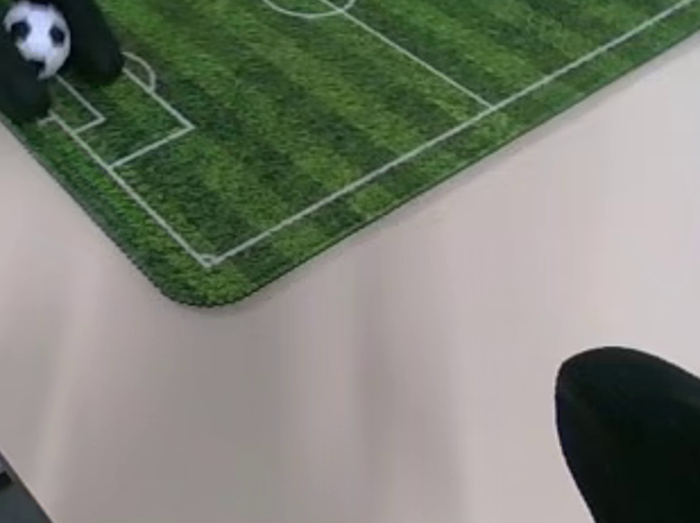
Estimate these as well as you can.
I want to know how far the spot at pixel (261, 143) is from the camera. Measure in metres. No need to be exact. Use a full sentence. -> The distance between the lens and the spot at pixel (261, 143) is 0.26 metres.
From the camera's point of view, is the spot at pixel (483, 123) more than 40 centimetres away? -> No.
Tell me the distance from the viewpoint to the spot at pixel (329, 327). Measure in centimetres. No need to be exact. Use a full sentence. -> The range from the camera to the spot at pixel (329, 327) is 21 centimetres.
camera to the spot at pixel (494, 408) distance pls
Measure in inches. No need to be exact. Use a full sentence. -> Seen from the camera, the spot at pixel (494, 408) lies at a depth of 8 inches.
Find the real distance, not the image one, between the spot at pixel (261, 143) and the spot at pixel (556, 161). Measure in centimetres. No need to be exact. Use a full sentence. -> Taking depth into account, the spot at pixel (261, 143) and the spot at pixel (556, 161) are 8 centimetres apart.
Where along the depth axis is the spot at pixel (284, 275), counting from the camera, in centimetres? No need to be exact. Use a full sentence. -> From the lens, the spot at pixel (284, 275) is about 23 centimetres away.
